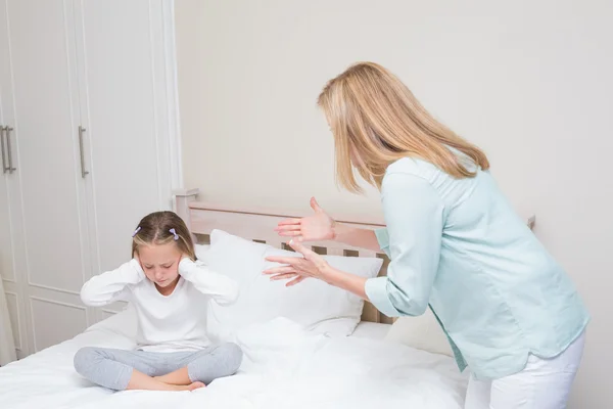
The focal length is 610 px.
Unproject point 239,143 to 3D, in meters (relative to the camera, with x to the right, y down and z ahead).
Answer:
(-0.28, -0.25, 2.52)

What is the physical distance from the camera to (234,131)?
252cm

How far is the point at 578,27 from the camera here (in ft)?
6.18

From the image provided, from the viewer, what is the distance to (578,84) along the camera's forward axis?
1906 millimetres

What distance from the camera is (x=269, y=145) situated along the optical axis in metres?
2.45

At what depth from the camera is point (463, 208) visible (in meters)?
1.27

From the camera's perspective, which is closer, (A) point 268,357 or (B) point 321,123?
(A) point 268,357

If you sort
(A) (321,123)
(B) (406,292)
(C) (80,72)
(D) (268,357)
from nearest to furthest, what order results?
(B) (406,292) < (D) (268,357) < (A) (321,123) < (C) (80,72)

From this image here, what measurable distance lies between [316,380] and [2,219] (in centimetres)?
229

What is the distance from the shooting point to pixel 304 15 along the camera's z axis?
229cm

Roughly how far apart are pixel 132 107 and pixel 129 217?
49cm

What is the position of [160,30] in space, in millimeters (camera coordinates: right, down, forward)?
(-609, -729, 2545)

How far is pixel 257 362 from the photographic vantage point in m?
1.85

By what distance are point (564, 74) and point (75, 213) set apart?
2.23 meters

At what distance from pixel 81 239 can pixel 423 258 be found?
7.06ft

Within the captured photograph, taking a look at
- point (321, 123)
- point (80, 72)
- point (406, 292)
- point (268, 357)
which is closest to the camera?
point (406, 292)

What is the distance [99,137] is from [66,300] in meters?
0.87

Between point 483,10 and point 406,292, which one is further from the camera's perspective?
point 483,10

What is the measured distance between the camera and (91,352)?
5.84 feet

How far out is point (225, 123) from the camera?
2.54 m

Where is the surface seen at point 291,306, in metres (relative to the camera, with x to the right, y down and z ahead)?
(-0.05, 0.36, 2.14)

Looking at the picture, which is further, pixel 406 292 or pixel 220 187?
pixel 220 187

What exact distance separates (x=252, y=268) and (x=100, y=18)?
1327 mm
